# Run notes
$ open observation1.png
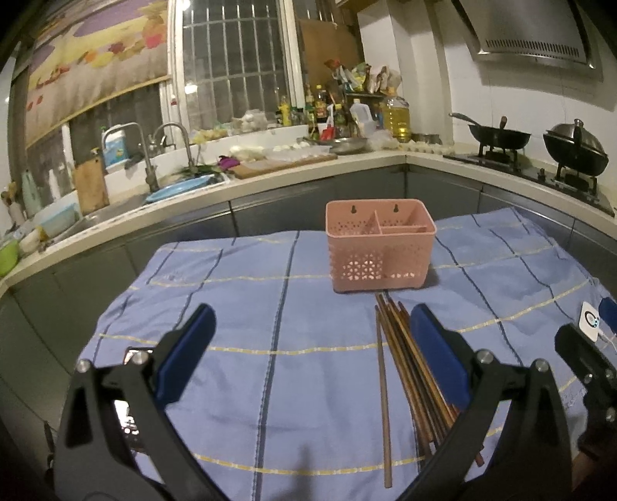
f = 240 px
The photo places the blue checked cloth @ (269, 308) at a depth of 35 centimetres.
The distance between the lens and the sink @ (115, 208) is 78 centimetres.
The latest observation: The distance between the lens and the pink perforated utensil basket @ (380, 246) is 33 centimetres.
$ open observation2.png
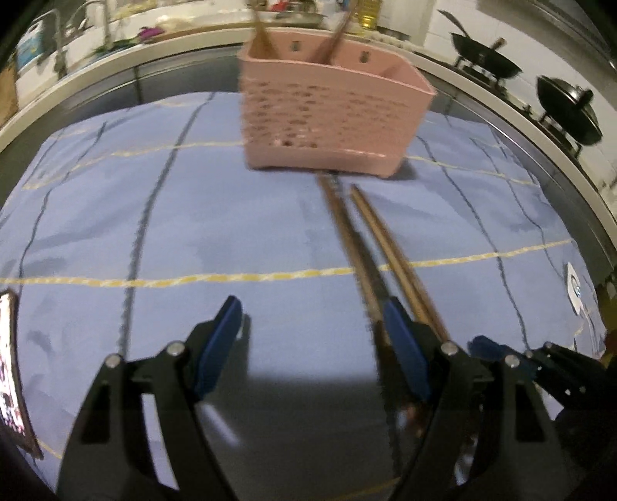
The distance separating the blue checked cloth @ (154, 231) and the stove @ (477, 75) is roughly 107 centimetres.
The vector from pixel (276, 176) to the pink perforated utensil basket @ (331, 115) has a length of 7 centimetres.
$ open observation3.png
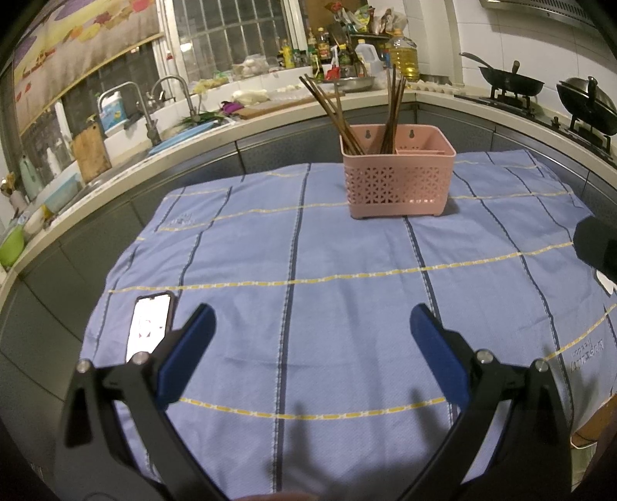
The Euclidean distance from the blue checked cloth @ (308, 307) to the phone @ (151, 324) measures 21 centimetres.
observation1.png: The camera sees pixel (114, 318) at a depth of 32 centimetres.
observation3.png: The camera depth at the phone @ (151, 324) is 25 centimetres.
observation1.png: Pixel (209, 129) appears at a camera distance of 118 centimetres.
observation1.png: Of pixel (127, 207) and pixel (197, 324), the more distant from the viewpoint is pixel (127, 207).
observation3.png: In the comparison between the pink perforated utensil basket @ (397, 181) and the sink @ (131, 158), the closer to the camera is the pink perforated utensil basket.
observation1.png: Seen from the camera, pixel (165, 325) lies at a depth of 32 centimetres.
